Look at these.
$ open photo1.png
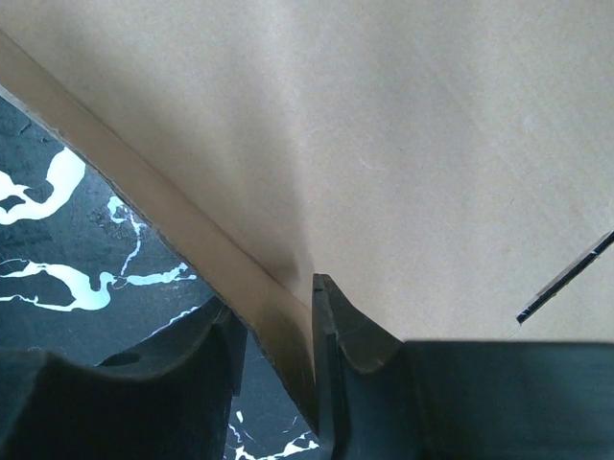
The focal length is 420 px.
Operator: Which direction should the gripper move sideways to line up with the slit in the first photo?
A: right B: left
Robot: A
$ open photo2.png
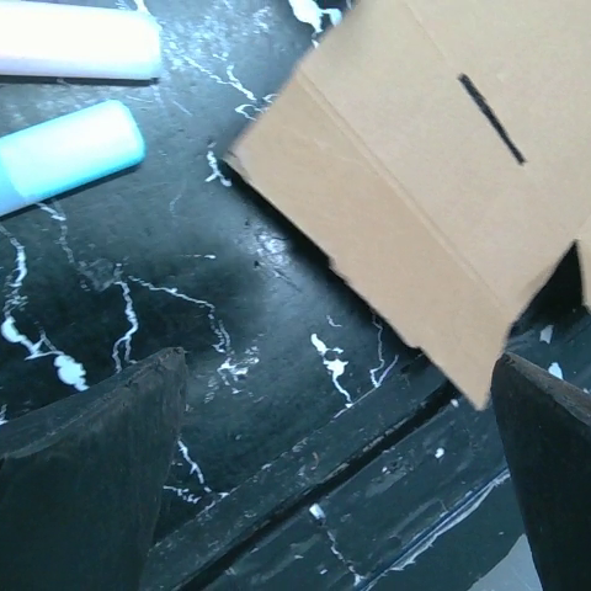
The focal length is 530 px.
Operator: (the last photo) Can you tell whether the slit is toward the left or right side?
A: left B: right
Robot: B
